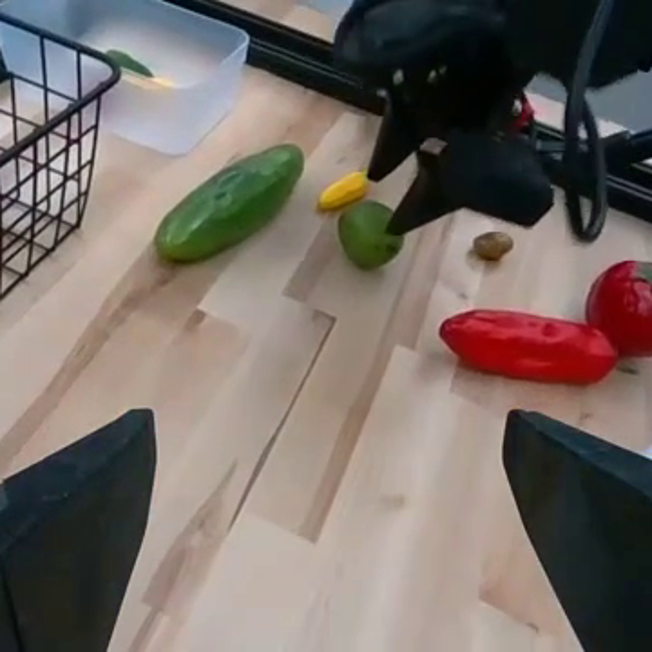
Q: Exchanging the tomato at [640, 305] with the red pepper at [515, 345], does the red pepper at [515, 345] travel toward the image's right or left side?
A) right
B) left
A: A) right
Q: Sweeping the gripper from the image's left edge toward its right edge, which object does it meet first, the tomato at [640, 305] or the red pepper at [515, 345]?
A) the tomato
B) the red pepper
A: B) the red pepper
